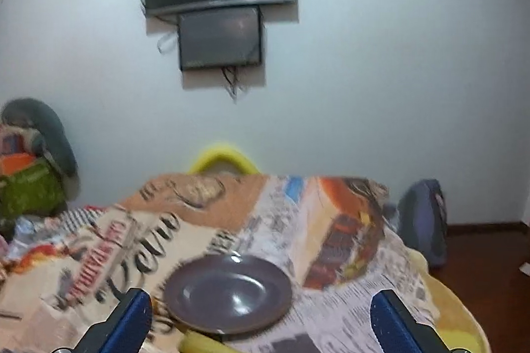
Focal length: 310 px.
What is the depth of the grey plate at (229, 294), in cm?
45.7
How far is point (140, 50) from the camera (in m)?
1.326
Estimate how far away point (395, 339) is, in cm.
9.1
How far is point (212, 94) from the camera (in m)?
1.426
